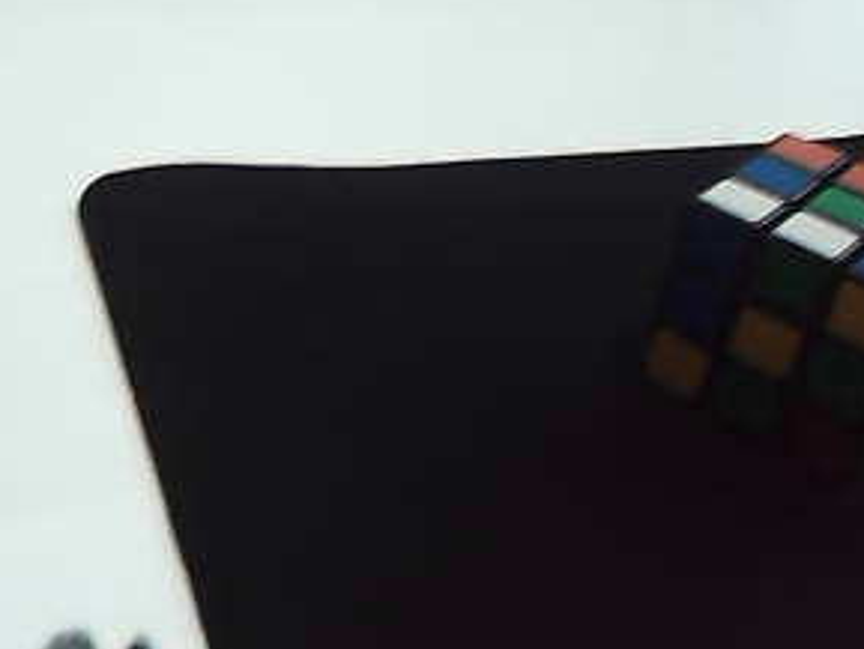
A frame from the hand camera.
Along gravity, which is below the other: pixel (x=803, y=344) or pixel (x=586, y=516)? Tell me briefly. Pixel (x=586, y=516) is lower.
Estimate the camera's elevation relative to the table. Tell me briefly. It's 232 mm up.
